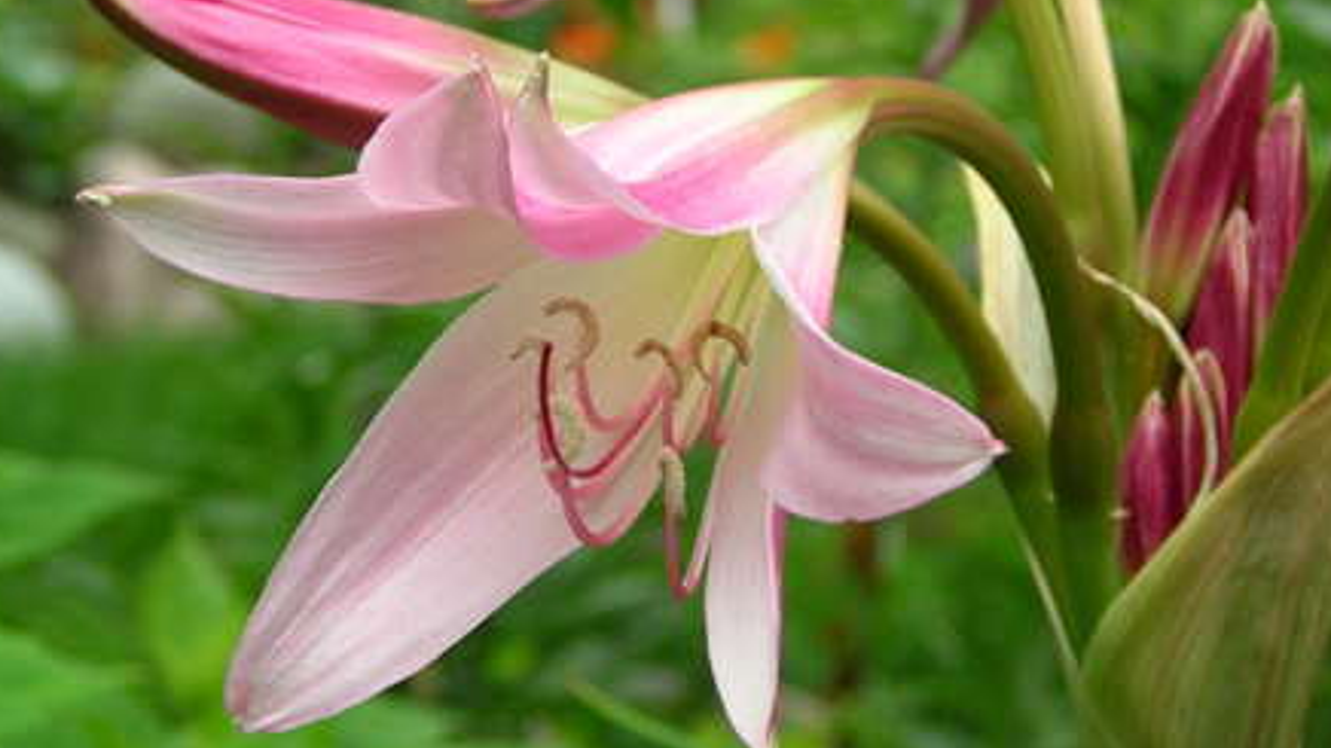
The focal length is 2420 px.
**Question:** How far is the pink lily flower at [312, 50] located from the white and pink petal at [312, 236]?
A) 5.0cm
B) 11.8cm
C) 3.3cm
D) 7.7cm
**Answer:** C

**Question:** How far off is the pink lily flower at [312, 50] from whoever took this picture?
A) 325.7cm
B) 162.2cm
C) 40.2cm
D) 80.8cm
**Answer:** C

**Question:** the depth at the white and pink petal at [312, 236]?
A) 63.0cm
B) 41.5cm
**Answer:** B

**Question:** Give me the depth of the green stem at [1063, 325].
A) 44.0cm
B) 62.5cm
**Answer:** A

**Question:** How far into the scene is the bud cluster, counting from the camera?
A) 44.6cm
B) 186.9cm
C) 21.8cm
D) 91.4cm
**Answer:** A

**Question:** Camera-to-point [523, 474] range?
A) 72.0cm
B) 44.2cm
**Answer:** B

